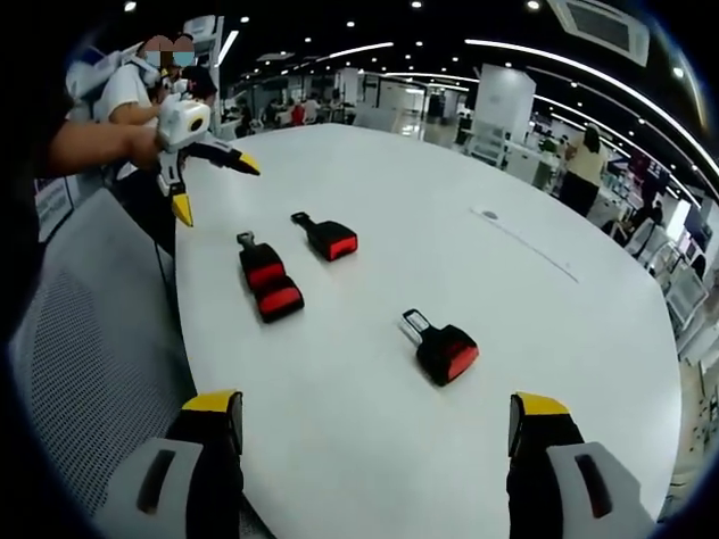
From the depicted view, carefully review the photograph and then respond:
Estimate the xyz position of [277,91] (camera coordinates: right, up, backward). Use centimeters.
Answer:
(-197.1, 421.7, -430.7)

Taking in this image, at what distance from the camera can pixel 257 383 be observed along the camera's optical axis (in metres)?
0.197

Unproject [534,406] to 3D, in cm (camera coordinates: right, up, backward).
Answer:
(7.6, -5.9, -7.2)

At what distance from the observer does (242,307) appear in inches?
10.50

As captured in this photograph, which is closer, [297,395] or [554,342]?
[297,395]

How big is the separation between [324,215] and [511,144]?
9.539ft

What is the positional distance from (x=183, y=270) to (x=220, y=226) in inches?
5.04

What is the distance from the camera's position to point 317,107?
4.760 m

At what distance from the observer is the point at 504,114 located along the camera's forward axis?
339.3 centimetres

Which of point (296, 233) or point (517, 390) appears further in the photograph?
point (296, 233)

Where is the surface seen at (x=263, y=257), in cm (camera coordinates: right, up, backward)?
(-12.2, 1.6, -29.1)

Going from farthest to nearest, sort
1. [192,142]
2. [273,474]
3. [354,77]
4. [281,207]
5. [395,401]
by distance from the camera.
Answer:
1. [354,77]
2. [281,207]
3. [192,142]
4. [395,401]
5. [273,474]

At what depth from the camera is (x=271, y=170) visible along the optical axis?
2.199ft

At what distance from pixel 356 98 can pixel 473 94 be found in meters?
2.853

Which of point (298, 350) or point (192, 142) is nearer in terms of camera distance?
point (298, 350)

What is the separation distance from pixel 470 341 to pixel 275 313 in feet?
0.666

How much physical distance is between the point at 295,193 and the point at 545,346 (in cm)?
55.0

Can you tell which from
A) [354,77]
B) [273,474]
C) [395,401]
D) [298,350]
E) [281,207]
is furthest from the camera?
[354,77]

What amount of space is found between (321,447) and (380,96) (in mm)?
6570

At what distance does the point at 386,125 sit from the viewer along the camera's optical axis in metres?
1.397

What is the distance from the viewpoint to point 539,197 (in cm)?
69.9

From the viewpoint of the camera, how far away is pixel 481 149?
100.27 inches

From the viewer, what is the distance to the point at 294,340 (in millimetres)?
238
